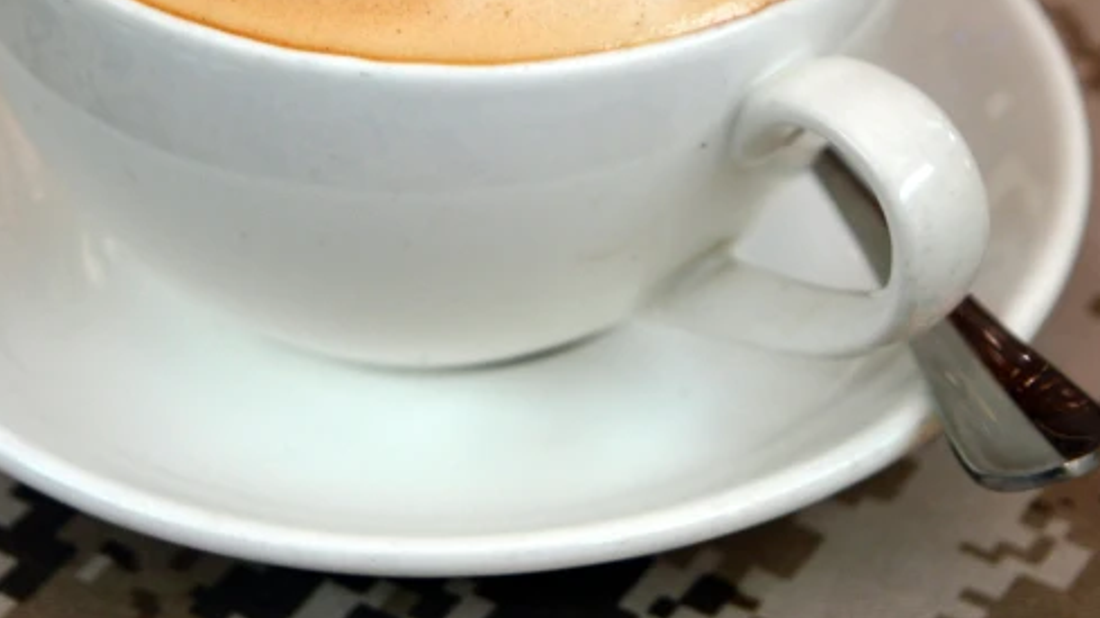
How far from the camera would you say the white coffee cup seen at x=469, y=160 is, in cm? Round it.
Around 29 centimetres
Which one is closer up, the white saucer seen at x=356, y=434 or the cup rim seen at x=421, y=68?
The cup rim
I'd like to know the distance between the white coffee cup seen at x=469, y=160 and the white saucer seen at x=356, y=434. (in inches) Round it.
Around 2 inches
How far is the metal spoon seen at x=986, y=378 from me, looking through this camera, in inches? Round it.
Around 12 inches
